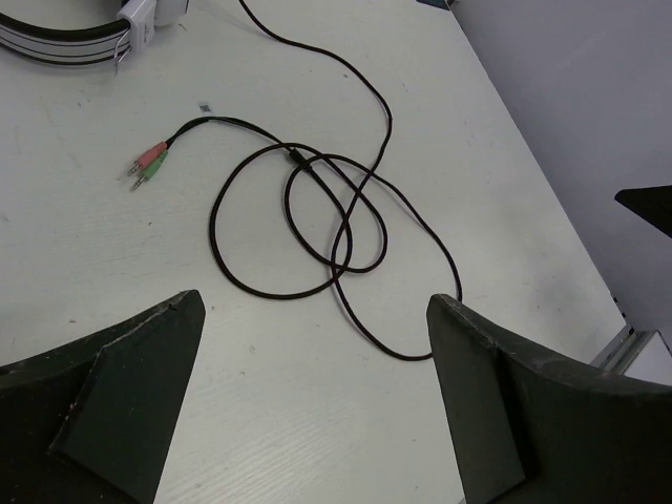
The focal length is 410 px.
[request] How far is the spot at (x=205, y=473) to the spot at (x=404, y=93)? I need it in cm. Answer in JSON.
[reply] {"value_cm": 53.2}
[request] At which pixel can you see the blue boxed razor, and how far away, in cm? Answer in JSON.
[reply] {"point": null, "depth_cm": null}
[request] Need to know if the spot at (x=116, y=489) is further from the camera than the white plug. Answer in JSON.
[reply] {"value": null}
